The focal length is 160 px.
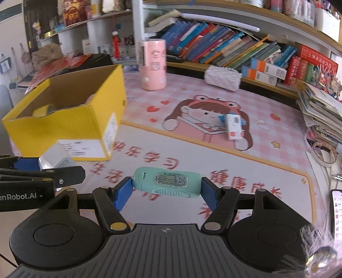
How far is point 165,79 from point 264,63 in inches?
14.65

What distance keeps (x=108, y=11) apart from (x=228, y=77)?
1.904 feet

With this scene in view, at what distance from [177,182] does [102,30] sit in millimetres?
1075

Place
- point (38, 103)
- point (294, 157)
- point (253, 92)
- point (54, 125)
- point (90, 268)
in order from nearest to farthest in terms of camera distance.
point (90, 268)
point (54, 125)
point (294, 157)
point (38, 103)
point (253, 92)

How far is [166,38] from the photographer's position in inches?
24.05

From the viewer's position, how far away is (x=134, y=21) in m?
0.524

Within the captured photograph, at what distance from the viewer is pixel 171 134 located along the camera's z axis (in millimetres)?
332

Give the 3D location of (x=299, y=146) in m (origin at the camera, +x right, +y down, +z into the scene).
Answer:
(0.340, 0.012, 0.296)

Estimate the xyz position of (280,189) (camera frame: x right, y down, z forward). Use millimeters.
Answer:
(205, 84, 220)

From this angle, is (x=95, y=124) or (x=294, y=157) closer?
(x=95, y=124)

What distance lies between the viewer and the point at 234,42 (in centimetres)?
49.4

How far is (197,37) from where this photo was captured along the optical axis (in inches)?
21.11

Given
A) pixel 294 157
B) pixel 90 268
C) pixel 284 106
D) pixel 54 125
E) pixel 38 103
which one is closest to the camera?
pixel 90 268

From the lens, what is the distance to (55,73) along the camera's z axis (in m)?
0.609

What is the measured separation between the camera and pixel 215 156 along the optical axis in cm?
28.4

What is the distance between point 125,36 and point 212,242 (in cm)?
114.7

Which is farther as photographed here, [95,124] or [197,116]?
[197,116]

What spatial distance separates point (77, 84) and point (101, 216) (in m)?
0.423

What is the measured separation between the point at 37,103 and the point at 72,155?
0.693 feet

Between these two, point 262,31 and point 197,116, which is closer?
point 197,116

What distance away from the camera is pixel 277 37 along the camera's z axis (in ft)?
1.384

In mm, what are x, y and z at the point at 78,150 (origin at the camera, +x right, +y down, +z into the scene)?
(-156, 15, 256)

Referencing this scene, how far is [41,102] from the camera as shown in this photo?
0.328 meters
